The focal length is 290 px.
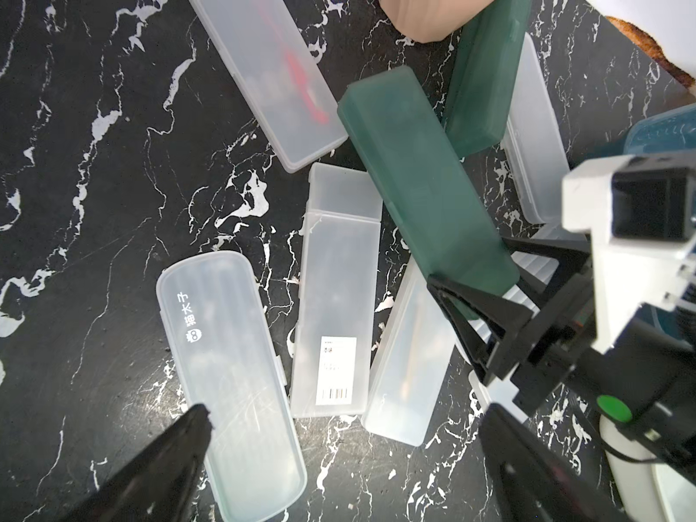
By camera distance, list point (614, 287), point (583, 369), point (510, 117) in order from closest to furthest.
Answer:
point (614, 287) → point (583, 369) → point (510, 117)

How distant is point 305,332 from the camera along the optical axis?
26.1 centimetres

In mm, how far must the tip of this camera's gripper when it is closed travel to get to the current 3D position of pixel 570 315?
140

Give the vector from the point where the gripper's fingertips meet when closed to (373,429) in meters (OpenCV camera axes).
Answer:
(0.023, 0.098, 0.178)

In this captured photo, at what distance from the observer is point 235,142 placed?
0.851 ft

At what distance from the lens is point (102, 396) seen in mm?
230

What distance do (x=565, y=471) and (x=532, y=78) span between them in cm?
42.9

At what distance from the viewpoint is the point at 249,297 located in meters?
0.26

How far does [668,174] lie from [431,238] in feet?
0.41

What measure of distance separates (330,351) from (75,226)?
22.1 centimetres

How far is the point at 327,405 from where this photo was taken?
0.26 meters

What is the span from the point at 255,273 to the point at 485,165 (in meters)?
0.28

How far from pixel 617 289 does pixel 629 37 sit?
22.10 inches

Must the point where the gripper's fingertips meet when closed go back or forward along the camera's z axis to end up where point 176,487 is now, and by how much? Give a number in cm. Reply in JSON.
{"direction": "back", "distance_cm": 2.0}

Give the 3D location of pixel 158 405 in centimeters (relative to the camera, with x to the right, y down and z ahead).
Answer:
(-15.5, 11.1, 24.1)

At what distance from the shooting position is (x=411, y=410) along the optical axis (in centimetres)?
29.1

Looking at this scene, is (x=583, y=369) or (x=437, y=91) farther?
(x=437, y=91)

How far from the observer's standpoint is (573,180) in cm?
13.3

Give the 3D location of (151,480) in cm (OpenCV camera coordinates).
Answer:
(-4.4, 4.6, 6.6)

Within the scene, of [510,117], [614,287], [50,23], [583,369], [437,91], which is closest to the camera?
[614,287]

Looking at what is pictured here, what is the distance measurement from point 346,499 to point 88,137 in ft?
1.23

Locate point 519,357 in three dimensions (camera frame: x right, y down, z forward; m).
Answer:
(0.095, 0.050, 0.162)

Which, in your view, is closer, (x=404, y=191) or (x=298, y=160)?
(x=404, y=191)

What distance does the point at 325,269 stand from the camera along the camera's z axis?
260mm

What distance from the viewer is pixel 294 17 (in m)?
0.28

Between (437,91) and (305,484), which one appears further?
(437,91)

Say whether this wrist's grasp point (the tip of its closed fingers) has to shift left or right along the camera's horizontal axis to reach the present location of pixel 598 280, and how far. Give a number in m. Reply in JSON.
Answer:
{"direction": "right", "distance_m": 0.122}
